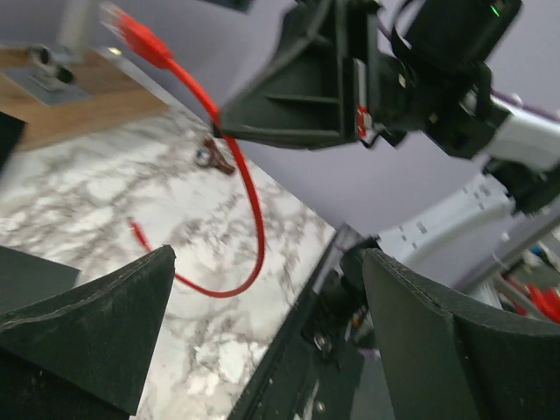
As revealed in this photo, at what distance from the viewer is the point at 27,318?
7.5cm

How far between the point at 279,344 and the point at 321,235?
12.98 inches

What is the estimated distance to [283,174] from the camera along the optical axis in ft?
2.839

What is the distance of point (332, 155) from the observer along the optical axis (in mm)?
808

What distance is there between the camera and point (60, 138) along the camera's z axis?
20.59 inches

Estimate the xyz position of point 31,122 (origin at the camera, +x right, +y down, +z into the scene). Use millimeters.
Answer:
(-370, -135, 501)

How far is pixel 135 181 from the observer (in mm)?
557

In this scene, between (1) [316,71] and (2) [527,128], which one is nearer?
(1) [316,71]

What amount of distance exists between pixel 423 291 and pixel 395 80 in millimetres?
197

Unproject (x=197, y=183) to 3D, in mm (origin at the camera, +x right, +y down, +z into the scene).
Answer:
(-161, -58, 649)

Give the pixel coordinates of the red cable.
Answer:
(254, 201)

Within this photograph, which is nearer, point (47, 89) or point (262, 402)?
point (262, 402)

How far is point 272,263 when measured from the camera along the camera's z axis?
1.974 ft

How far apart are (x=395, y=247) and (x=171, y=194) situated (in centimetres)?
37.4

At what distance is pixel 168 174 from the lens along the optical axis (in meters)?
0.618

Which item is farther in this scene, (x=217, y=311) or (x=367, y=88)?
(x=217, y=311)

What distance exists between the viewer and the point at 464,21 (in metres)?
0.234

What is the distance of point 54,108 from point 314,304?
0.536 metres
